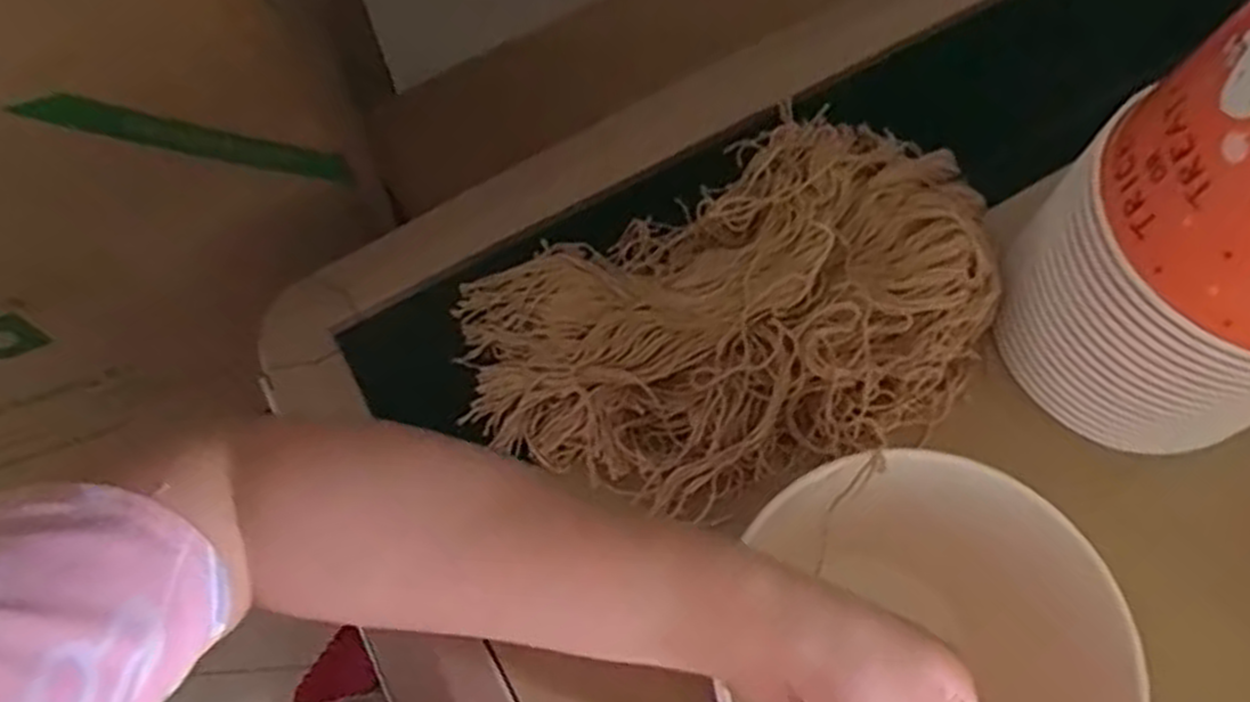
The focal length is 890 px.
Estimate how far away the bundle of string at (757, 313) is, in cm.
51.1
